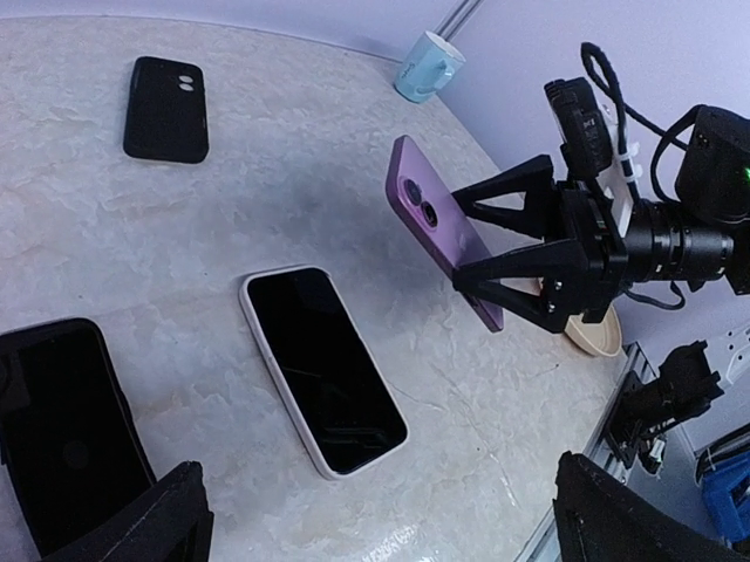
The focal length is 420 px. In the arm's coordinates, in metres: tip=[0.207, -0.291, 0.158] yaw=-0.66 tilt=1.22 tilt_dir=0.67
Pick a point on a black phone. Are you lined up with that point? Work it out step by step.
Black phone: pixel (347, 418)
Going straight down, the gripper lands at: (230, 524)
Error right in the picture ≈ 0.066 m
Error up in the picture ≈ 0.076 m
Picture right, in the arm's axes = (cos(yaw), sin(yaw)) = (cos(-0.66), sin(-0.66)) = (0.790, -0.613)
Picture up, in the arm's axes = (-sin(yaw), cos(yaw)) = (0.613, 0.790)
Move = error right × picture right + error up × picture up = 0.066 × (0.790, -0.613) + 0.076 × (0.613, 0.790) = (0.099, 0.020) m
Goal = tip + move = (0.207, -0.291) + (0.099, 0.020) = (0.306, -0.271) m
Length of the move = √(0.099² + 0.020²) = 0.101 m
Lined up (within 0.02 m)? 0.101 ≥ 0.02, so no
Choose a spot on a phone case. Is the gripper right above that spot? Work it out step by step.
Phone case: pixel (165, 123)
Going straight down, the gripper lands at: (230, 524)
Error right in the picture ≈ -0.128 m
Error up in the picture ≈ 0.289 m
Picture right, in the arm's axes = (cos(yaw), sin(yaw)) = (cos(-0.66), sin(-0.66)) = (0.790, -0.613)
Picture up, in the arm's axes = (-sin(yaw), cos(yaw)) = (0.613, 0.790)
Move = error right × picture right + error up × picture up = -0.128 × (0.790, -0.613) + 0.289 × (0.613, 0.790) = (0.076, 0.307) m
Goal = tip + move = (0.207, -0.291) + (0.076, 0.307) = (0.283, 0.016) m
Length of the move = √(0.076² + 0.307²) = 0.316 m
Lined up (within 0.02 m)? 0.316 ≥ 0.02, so no
